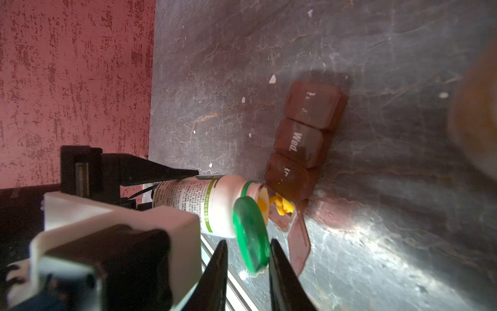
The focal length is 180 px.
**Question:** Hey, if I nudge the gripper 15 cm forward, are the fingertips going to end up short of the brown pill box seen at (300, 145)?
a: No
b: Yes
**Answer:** a

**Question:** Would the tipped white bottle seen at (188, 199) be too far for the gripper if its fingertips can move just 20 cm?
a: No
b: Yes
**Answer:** a

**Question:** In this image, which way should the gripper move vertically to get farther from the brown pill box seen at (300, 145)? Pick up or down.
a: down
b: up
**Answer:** a

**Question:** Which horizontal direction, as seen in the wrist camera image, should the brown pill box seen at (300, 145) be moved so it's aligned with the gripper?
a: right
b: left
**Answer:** b

